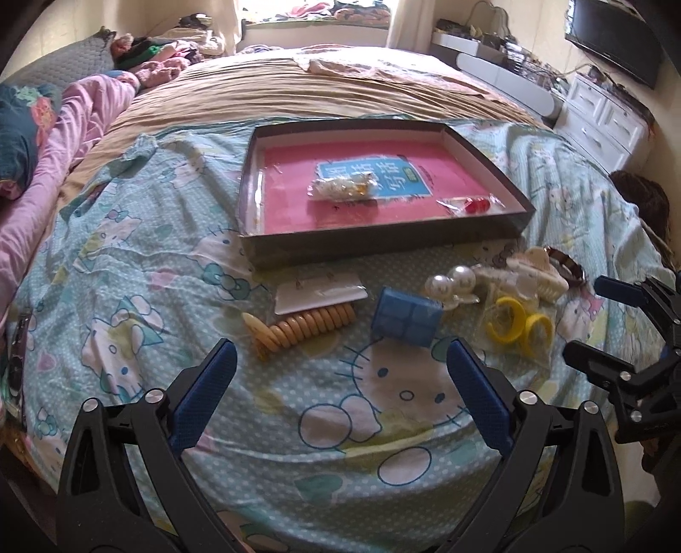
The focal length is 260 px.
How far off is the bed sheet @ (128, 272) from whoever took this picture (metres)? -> about 0.201 m
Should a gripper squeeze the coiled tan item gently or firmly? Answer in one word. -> Gently
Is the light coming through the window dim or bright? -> The light at the window is bright, and that part of the picture looks washed out.
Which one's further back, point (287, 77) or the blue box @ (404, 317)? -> point (287, 77)
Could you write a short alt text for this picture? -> Robot grippers face a shallow pink-lined box and an assortment of small items on a bed with a cartoon-cat sheet.
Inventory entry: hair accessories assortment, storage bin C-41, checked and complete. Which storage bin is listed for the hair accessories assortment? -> The assortment is listed under storage bin C-41.
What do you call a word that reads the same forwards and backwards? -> A word that reads the same in both directions is called a palindrome.
